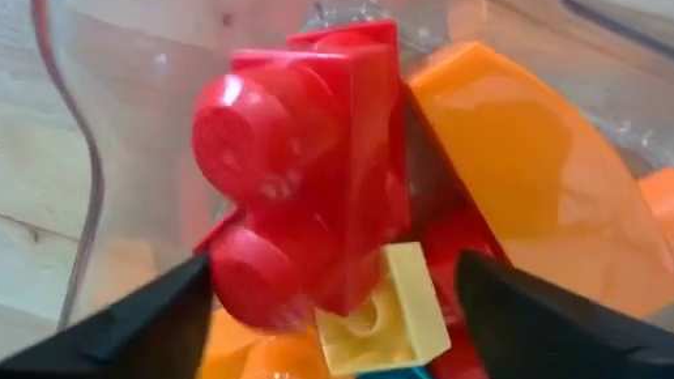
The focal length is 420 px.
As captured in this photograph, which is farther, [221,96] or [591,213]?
[591,213]

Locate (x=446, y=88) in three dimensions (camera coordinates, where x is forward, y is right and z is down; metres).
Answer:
(0.113, 0.028, -0.026)

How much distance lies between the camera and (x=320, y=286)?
0.093 meters

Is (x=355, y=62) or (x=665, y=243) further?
(x=665, y=243)

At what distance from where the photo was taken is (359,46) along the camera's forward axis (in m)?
0.103

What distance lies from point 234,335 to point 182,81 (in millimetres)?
90

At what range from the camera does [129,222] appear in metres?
0.166

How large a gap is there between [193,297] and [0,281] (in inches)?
5.98

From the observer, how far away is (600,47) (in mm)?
140

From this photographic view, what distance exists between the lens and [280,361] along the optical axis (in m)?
0.118

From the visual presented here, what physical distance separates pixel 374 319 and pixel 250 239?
0.046 m

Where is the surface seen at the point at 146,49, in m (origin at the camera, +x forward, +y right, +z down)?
(0.145, -0.066, -0.049)

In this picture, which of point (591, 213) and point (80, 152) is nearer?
point (591, 213)

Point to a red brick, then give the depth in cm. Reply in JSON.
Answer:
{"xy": [307, 181], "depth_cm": 9.1}

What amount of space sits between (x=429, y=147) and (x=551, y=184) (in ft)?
0.134

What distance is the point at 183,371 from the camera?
0.081 metres

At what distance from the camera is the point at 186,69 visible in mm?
146

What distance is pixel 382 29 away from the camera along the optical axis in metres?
0.121
